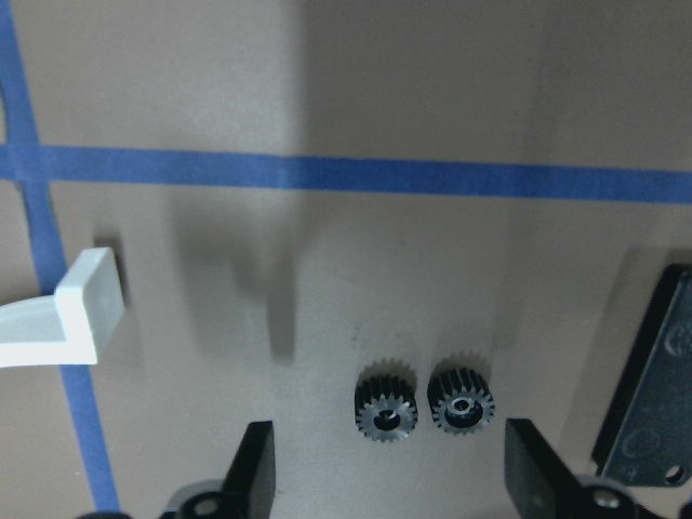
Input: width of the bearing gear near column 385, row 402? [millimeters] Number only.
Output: 21
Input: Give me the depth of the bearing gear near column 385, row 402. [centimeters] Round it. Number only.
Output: 17
